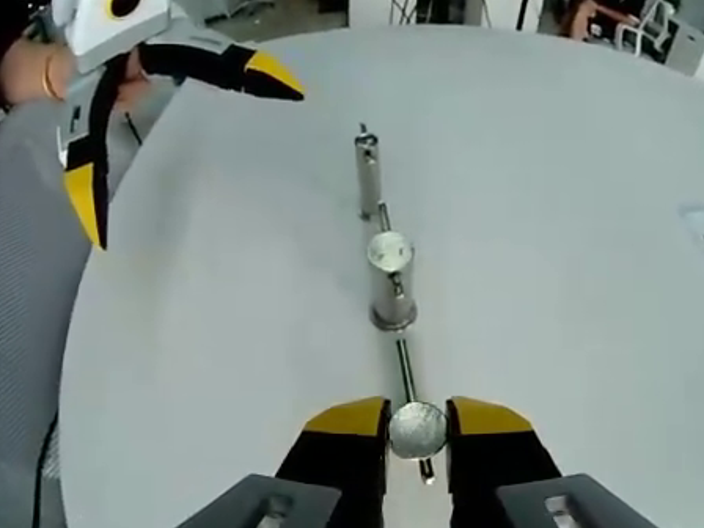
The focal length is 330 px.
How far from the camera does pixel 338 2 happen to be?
2.57 metres

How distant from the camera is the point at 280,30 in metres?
2.38

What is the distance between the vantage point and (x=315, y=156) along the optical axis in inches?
10.60

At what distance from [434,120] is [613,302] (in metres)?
0.22

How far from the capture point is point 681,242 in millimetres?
182

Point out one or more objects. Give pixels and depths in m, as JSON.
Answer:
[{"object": "cotter pin", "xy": [407, 368], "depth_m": 0.168}]

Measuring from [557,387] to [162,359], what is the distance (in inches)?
9.49

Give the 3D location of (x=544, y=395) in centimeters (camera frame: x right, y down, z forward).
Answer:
(10.3, 7.4, 15.0)

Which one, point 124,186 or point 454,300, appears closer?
point 454,300

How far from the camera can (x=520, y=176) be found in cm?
23.5

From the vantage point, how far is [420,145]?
264mm

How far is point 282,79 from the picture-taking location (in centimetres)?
19.4

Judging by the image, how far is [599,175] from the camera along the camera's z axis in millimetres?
230

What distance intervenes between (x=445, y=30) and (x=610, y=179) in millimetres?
369

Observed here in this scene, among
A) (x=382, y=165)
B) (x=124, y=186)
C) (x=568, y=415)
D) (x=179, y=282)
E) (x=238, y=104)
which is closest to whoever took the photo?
(x=568, y=415)

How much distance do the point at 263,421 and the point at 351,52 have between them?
43.3 centimetres

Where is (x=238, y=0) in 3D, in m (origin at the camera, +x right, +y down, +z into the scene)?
(-1.507, -3.044, 2.851)

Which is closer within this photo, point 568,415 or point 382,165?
point 568,415
